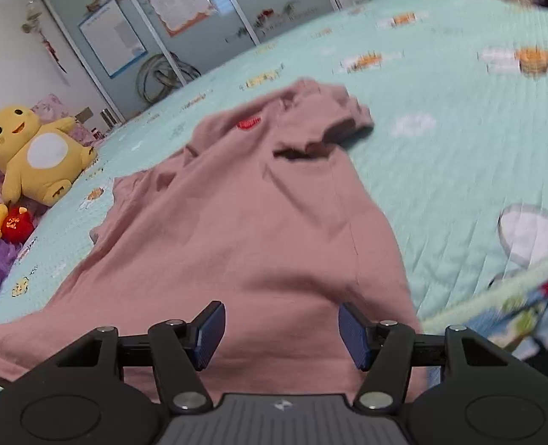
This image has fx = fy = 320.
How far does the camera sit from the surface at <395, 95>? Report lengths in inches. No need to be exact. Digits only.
15
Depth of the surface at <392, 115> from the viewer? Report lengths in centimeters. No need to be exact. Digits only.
35
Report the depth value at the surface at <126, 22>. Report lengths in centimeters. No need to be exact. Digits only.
199
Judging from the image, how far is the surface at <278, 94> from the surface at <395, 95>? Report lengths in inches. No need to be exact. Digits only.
7
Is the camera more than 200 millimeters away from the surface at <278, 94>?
Yes
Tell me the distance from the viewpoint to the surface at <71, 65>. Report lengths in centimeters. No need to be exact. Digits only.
201
